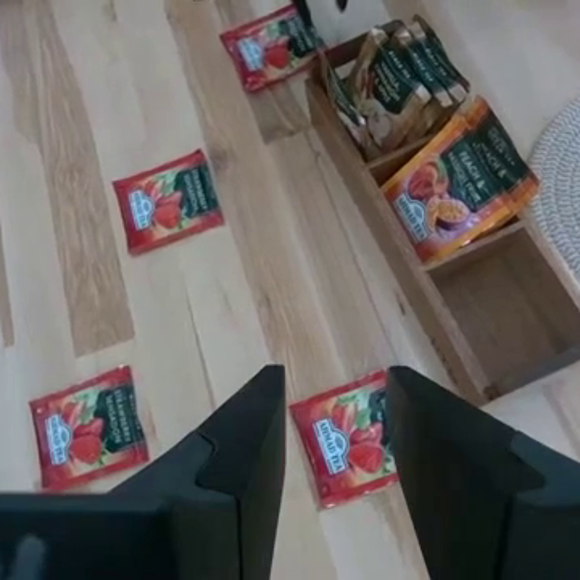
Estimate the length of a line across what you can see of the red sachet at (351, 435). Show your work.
Real size ~ 6.5 cm
Edges: (336, 388), (370, 492)
Apparent size = sqrt((370 - 336)**2 + (492 - 388)**2) = 109 px
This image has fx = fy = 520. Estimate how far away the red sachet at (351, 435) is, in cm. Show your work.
Depth = focal length * real size / apparent size = 520 * 6.5 / 109 = 31.0 cm
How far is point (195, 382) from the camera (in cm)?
35.1
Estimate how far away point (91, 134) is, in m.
0.431
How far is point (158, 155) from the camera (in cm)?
41.4
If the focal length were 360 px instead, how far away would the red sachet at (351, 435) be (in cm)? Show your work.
Depth = focal length * real size / apparent size = 360 * 6.5 / 109 = 21.5 cm
